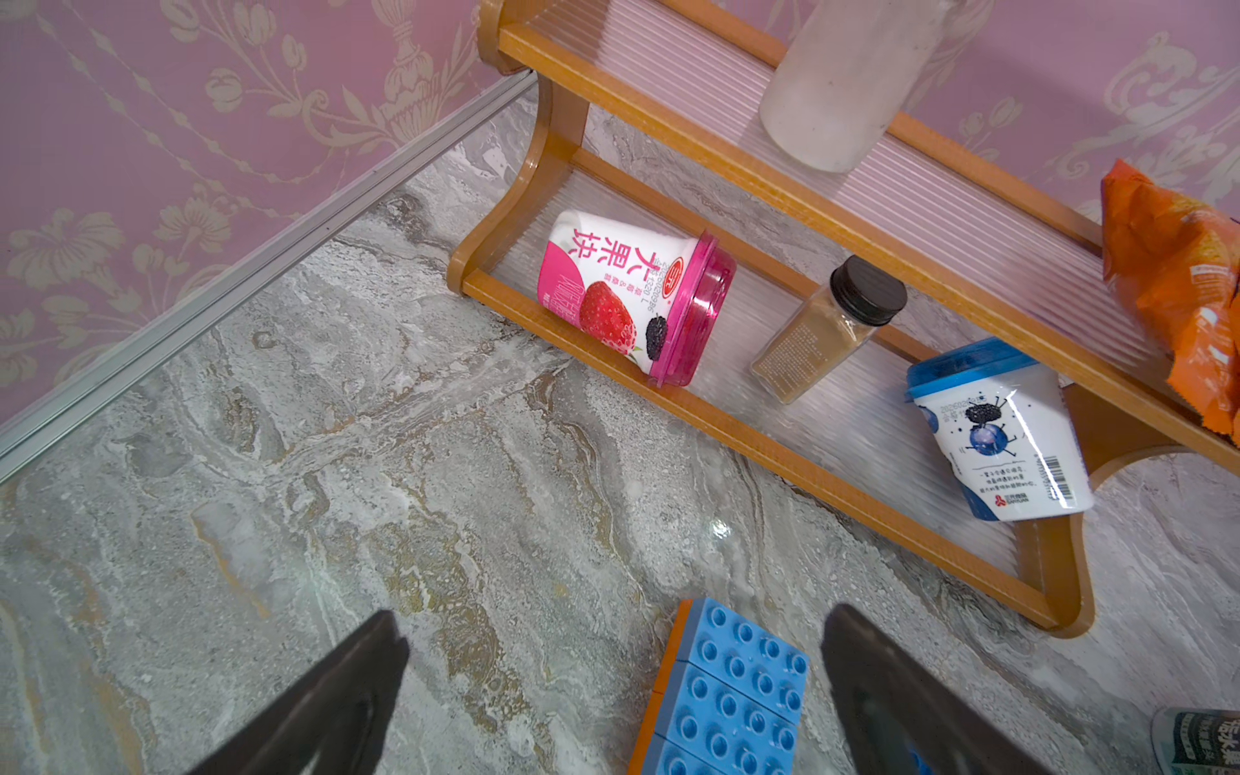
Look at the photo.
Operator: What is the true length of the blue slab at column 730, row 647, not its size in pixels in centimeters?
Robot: 7cm
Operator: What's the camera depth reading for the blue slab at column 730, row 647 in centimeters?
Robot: 23cm
